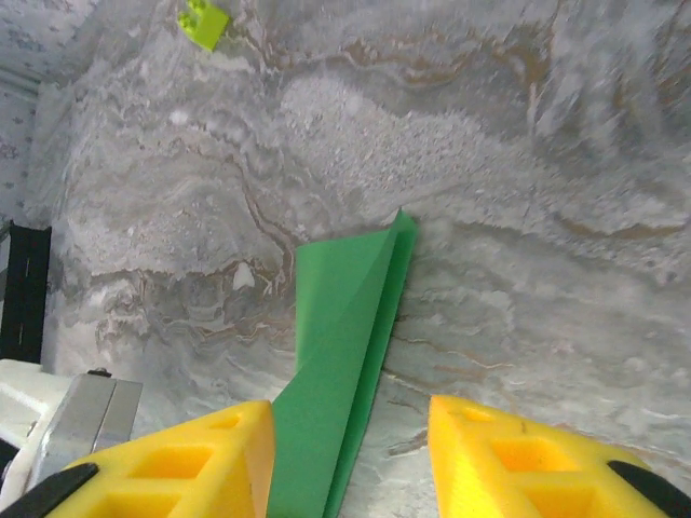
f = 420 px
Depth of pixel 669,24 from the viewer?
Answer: 6 inches.
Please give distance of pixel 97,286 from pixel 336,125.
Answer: 13 inches.
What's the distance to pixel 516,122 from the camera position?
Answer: 7 inches.
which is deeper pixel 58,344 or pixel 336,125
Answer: Pixel 58,344.
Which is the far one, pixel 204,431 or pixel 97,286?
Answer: Pixel 97,286.
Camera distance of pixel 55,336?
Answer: 19 inches.
